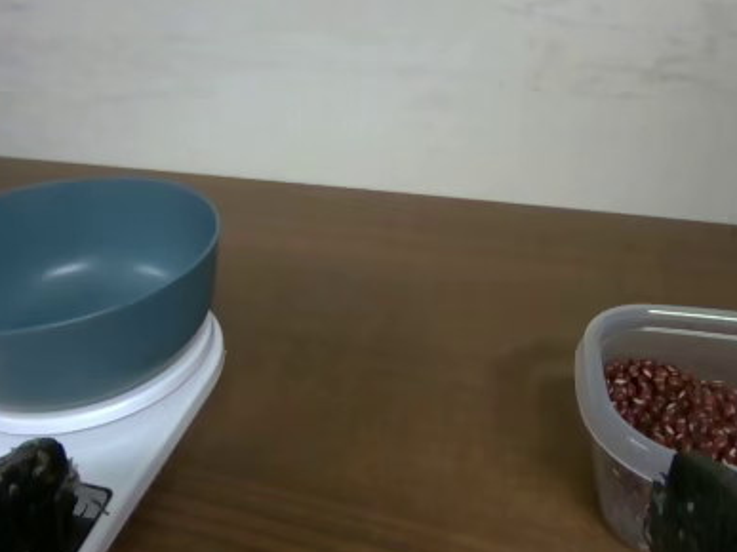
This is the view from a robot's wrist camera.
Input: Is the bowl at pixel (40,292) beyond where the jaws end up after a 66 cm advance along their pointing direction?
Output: no
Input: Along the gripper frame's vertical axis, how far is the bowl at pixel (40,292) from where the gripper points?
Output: 11.3 cm down
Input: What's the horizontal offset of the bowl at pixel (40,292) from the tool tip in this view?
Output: 20.9 cm to the left
